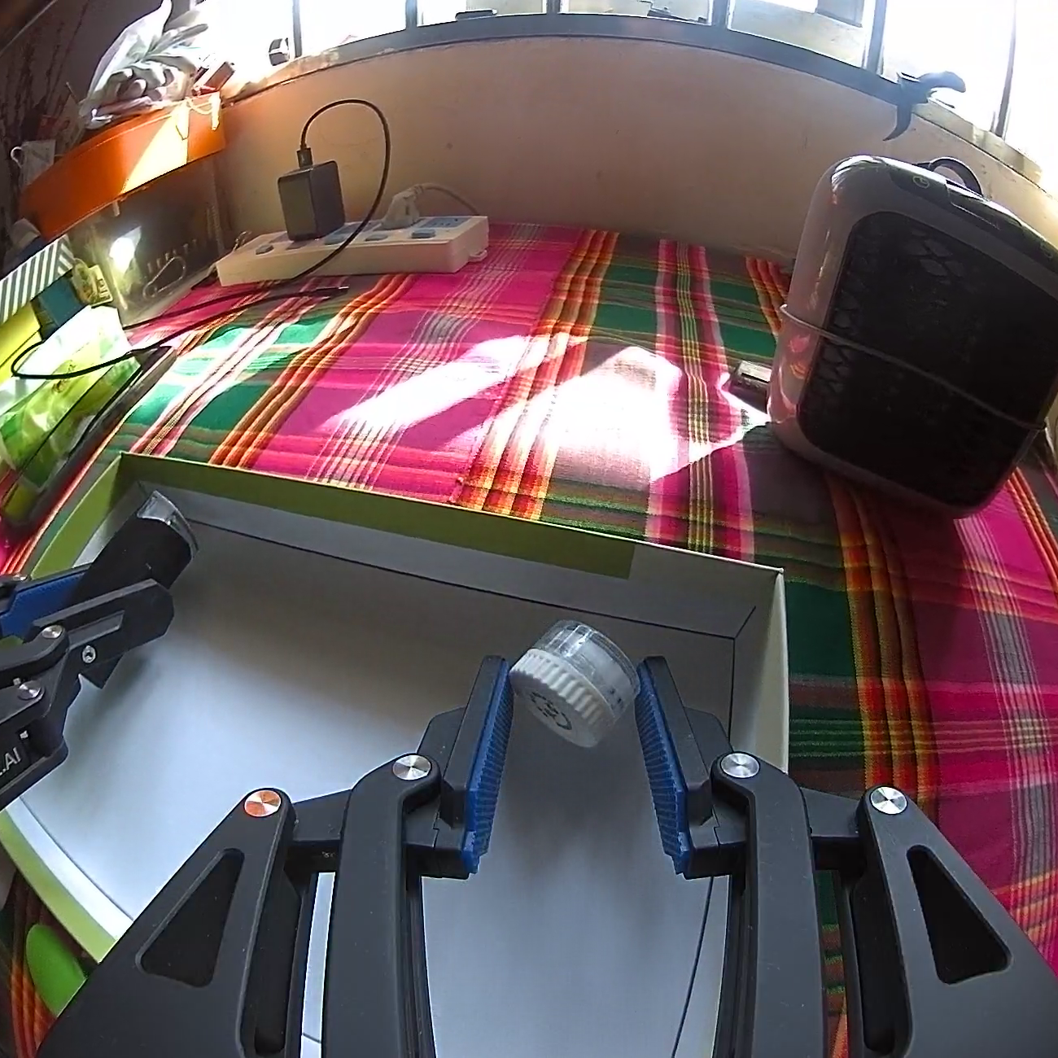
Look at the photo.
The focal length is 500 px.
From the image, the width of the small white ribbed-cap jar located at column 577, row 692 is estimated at 26 millimetres.
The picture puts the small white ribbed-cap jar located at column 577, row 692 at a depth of 104 millimetres.
